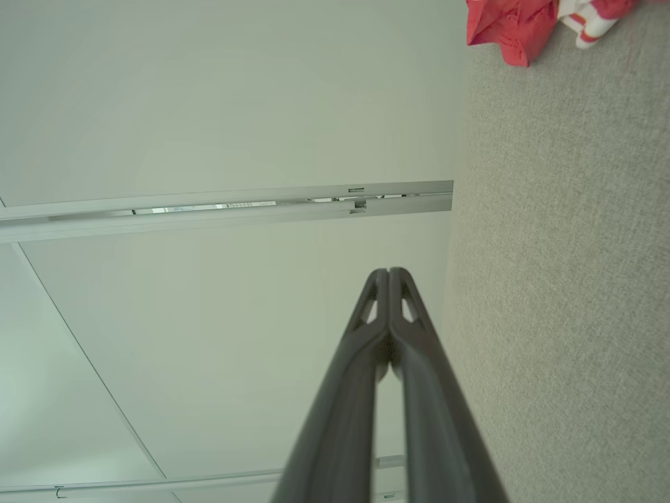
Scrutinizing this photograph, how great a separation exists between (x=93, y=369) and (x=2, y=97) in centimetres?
71.3

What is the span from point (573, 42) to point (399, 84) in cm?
54.0

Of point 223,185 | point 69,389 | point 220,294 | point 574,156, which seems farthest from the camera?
point 69,389

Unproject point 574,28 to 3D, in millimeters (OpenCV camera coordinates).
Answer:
(126, -118, 163)

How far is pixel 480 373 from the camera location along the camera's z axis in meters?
0.322

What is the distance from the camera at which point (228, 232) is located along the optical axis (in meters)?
0.830

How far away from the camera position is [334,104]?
69.2 cm

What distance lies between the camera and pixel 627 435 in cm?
14.7

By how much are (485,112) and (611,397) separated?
24.1cm

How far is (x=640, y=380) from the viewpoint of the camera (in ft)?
0.452

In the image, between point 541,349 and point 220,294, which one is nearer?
point 541,349

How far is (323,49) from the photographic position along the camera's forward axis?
64.5cm

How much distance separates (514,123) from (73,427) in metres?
1.483

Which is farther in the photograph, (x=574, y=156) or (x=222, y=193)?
(x=222, y=193)

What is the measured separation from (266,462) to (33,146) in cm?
115.7

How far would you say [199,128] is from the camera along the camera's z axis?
0.735 meters

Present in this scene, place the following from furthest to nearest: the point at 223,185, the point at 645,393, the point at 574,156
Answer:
the point at 223,185, the point at 574,156, the point at 645,393

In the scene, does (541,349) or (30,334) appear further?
(30,334)

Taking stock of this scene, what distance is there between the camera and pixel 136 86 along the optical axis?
70.4cm

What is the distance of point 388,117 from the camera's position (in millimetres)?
696

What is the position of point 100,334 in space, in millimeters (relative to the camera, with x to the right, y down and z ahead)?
(-613, 219, 973)

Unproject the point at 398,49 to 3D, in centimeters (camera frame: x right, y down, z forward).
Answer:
(11.9, -38.0, 63.5)

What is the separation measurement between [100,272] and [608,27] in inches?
40.44
